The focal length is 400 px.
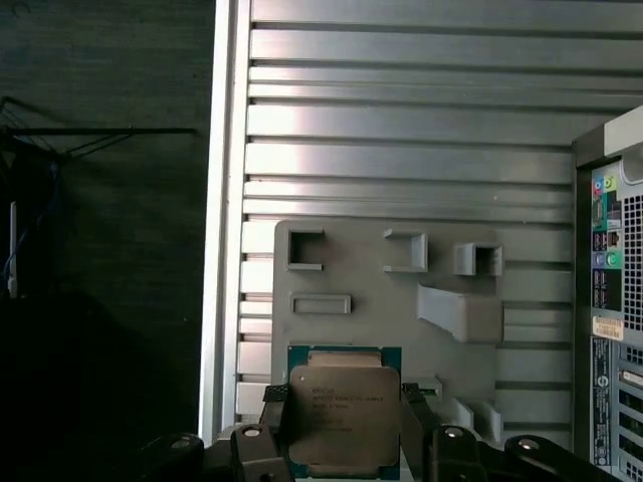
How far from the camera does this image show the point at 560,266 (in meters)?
0.396

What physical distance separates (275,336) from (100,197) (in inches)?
43.81

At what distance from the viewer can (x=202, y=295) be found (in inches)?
48.75

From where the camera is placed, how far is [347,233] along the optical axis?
15.48 inches

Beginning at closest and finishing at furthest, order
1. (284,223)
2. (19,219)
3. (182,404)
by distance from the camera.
(284,223), (19,219), (182,404)

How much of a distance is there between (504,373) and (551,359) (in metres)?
0.048

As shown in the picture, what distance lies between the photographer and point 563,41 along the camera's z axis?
0.405 meters

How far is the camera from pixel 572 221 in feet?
1.281

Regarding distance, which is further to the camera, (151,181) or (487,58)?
(151,181)

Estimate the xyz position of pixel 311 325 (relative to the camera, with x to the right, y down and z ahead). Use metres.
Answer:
(-0.007, 0.078, 0.388)

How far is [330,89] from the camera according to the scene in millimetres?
406

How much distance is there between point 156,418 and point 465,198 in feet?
3.975

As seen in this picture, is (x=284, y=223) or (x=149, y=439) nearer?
(x=284, y=223)

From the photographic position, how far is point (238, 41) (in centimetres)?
40.8

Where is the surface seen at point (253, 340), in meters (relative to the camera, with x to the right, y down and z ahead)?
(-0.066, 0.096, 0.398)

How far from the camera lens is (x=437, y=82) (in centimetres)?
40.5

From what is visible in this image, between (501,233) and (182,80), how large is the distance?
1199 millimetres
